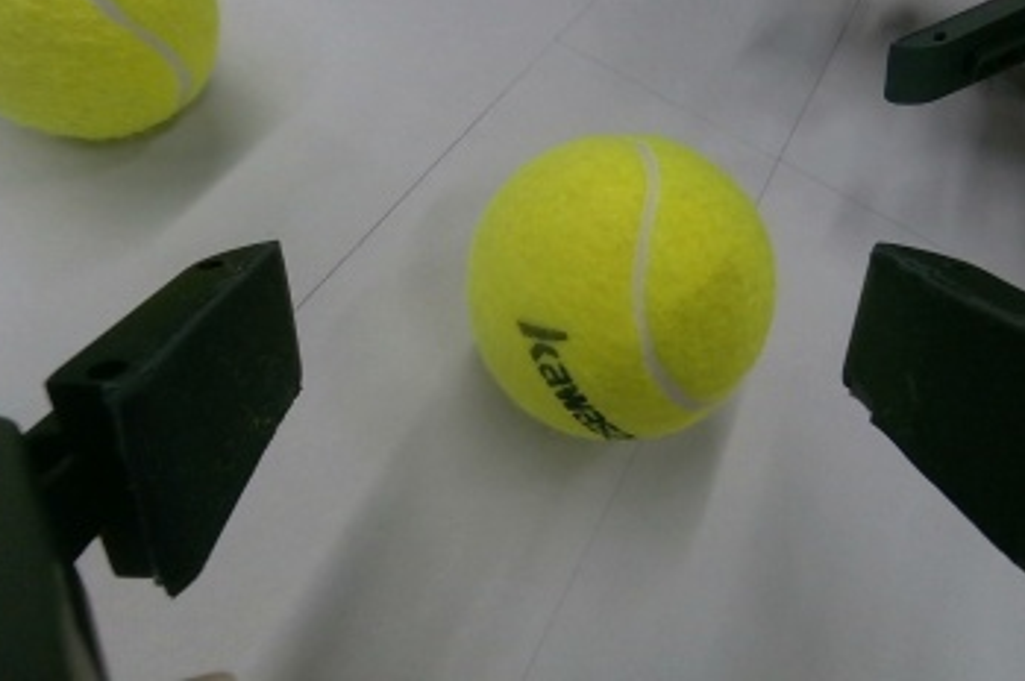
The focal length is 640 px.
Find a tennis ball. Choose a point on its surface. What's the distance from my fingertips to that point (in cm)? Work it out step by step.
Where the fingertips would meet: pixel (559, 301), depth: about 10.8 cm
Tennis ball: pixel (621, 286), depth: about 11.2 cm
Ahead = object depth - fingertip depth = 11.2 - 10.8 = 0.4 cm
Right of the fingertips: about 1.1 cm
Down from the fingertips: about -0.3 cm
Distance = sqrt(ahead^2 + right^2 + down^2) = sqrt(0.4^2 + 1.1^2 + (-0.3)^2) = 1.2 cm
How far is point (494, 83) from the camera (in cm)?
21.8
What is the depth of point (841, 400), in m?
0.18
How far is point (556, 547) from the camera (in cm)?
14.5
